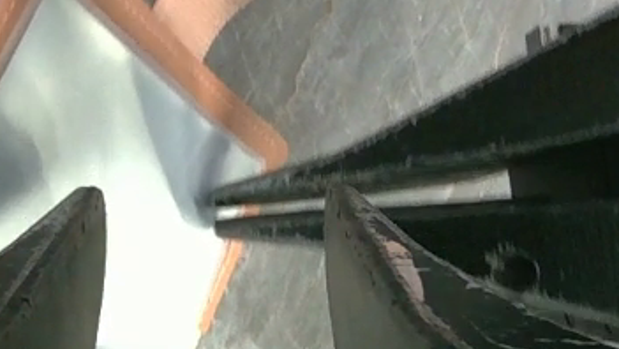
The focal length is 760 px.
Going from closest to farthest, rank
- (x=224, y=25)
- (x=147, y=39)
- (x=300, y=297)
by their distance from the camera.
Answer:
(x=147, y=39)
(x=224, y=25)
(x=300, y=297)

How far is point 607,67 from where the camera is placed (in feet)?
0.430

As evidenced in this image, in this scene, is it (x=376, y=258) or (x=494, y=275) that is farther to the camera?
(x=494, y=275)

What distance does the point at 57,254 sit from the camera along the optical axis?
103 millimetres

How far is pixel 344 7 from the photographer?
0.804 ft

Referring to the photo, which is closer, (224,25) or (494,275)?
(494,275)

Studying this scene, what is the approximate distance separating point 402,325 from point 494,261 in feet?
0.220

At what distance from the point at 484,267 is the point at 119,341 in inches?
3.38

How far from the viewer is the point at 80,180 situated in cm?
16.3

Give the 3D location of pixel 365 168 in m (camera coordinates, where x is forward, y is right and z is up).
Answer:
(0.168, 0.012, 0.002)

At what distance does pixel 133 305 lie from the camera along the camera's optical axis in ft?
0.599

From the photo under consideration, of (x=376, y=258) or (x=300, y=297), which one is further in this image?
(x=300, y=297)

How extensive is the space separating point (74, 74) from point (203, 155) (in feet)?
0.158

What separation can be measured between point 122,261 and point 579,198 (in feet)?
0.324

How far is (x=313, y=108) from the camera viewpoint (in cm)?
24.0

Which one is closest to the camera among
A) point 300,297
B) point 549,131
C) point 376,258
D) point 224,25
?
point 376,258

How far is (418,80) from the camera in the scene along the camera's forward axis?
29.6 cm

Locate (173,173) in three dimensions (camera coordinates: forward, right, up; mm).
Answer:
(187, -34, 0)

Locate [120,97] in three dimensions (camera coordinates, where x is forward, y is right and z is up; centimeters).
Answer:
(16.9, -4.3, 1.7)

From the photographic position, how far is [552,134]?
0.141 m

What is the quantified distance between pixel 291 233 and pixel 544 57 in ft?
0.232

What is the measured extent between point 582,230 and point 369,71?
5.45 inches

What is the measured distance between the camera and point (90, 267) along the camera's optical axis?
0.128 meters
